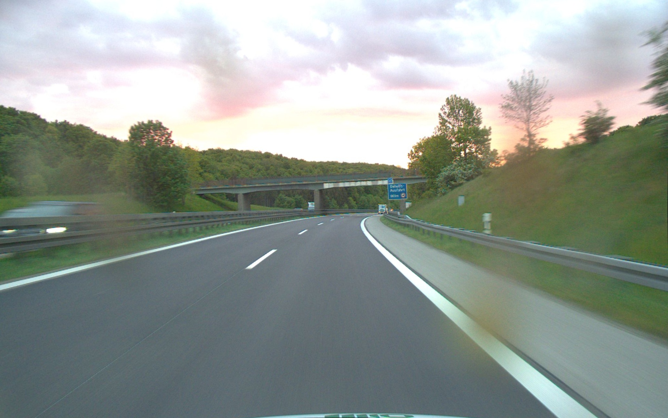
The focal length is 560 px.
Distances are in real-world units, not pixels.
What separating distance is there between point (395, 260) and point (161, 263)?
6.49 m

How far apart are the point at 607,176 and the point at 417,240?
8387 millimetres

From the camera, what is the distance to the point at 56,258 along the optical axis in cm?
1474

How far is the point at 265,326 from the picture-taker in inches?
284

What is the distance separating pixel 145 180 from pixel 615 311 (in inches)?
2923

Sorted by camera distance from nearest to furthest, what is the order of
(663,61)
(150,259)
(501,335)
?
(501,335)
(150,259)
(663,61)

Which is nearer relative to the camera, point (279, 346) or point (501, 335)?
point (279, 346)

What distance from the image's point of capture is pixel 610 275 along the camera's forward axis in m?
9.45

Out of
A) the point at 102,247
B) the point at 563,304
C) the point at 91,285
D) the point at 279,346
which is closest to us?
the point at 279,346

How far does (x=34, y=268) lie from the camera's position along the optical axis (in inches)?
497

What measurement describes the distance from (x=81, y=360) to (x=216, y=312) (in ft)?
8.72

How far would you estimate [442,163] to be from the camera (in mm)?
77553

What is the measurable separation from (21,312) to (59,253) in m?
8.34

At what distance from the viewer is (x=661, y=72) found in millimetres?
21281

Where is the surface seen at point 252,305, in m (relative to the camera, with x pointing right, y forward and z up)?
(-1.36, 8.75, -1.48)

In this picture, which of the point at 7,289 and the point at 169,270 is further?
the point at 169,270

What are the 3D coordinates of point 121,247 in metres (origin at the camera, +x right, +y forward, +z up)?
(-7.34, 18.90, -1.34)

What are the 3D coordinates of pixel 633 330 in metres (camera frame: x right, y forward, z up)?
(3.71, 7.10, -1.50)

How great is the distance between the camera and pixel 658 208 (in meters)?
15.8

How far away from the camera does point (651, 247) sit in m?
13.1

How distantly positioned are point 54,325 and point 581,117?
35.0 meters

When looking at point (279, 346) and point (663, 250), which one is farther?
point (663, 250)

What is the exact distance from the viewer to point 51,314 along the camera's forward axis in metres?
7.76
